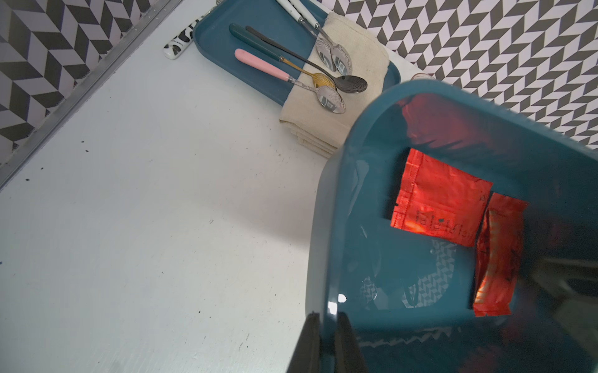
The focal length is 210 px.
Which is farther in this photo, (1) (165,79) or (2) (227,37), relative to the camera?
(2) (227,37)

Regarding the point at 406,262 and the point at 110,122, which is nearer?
the point at 406,262

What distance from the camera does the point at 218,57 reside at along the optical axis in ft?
1.088

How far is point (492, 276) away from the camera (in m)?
0.195

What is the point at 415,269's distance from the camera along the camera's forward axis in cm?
18.3

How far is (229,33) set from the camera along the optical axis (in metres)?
0.351

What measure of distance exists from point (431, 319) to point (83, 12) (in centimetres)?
50.0

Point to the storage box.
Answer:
(356,258)

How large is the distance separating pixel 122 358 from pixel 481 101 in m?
0.360

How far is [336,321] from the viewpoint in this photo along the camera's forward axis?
81 mm

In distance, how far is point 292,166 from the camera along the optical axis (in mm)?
323

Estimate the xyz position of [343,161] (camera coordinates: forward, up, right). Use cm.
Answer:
(9.2, 1.3, 1.6)

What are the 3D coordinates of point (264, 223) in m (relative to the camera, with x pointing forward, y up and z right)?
(0.287, -0.040, -0.058)

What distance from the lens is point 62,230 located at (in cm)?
22.6

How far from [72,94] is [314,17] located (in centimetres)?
40.7

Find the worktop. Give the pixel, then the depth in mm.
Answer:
(161, 225), 253 mm

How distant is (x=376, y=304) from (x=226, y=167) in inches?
9.47

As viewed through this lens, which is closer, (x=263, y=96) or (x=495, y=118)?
(x=495, y=118)

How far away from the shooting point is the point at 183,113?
0.298m
